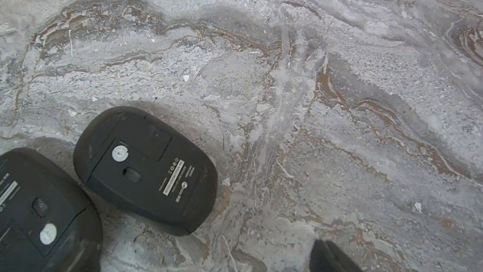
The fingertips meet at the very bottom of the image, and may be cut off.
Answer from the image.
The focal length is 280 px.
Would the black mouse seen at column 26, row 210 remain out ahead of the end effector after it moves 1in forward?
A. No B. Yes
Answer: B.
Does reaching the black mouse seen at column 26, row 210 mean moving the hand left or right?
A. left B. right
Answer: A.
